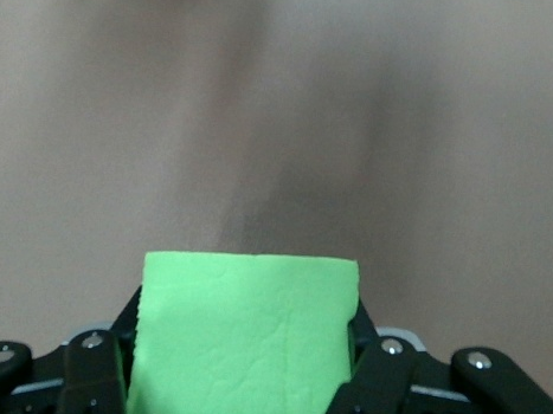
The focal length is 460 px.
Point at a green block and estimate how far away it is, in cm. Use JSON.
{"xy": [242, 340], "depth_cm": 11.9}
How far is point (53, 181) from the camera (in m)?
0.251
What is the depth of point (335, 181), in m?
0.250
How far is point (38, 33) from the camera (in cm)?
29.2
